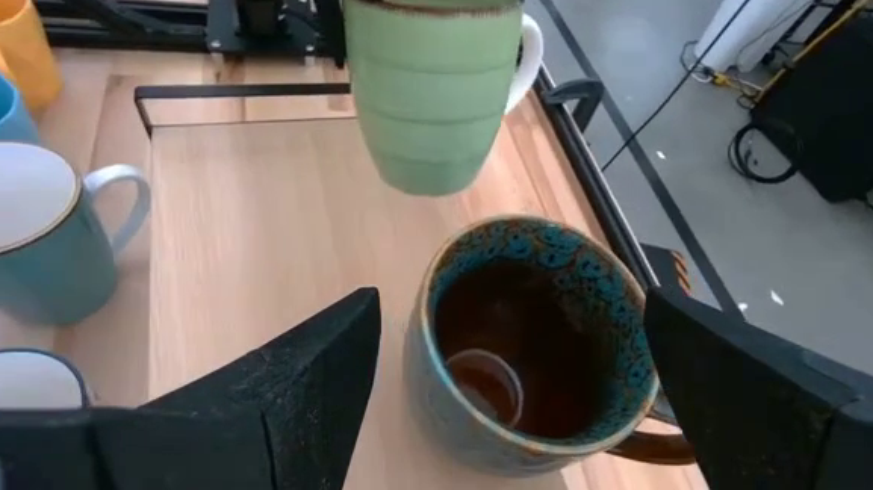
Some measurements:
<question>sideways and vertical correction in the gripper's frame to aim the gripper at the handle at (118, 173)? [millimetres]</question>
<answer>274mm to the left, then 37mm down</answer>
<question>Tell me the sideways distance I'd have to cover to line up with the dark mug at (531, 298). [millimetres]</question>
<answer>18mm to the right</answer>
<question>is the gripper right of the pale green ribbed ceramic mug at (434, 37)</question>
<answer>Yes</answer>
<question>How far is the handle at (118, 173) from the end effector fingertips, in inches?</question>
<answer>About 15in</answer>
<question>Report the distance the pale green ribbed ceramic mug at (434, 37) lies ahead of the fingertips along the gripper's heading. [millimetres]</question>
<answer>About 131mm</answer>
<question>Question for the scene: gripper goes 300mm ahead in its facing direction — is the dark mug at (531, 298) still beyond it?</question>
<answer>No</answer>
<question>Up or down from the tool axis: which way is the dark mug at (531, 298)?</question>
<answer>Down</answer>
